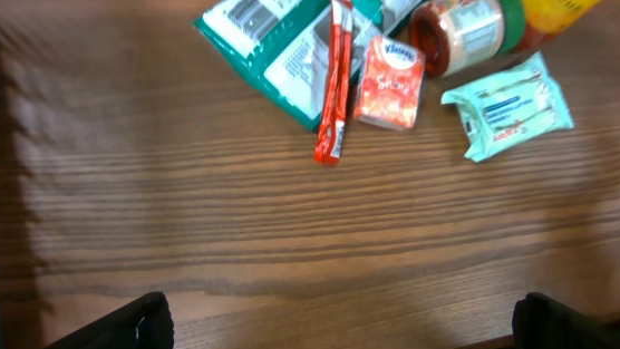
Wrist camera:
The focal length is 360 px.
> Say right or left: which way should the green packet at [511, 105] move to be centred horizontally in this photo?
Left.
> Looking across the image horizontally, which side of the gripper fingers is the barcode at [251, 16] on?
Left.
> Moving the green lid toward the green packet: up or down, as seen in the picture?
Down.
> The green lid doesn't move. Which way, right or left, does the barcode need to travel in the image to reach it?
Right.
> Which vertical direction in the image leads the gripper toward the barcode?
Up.
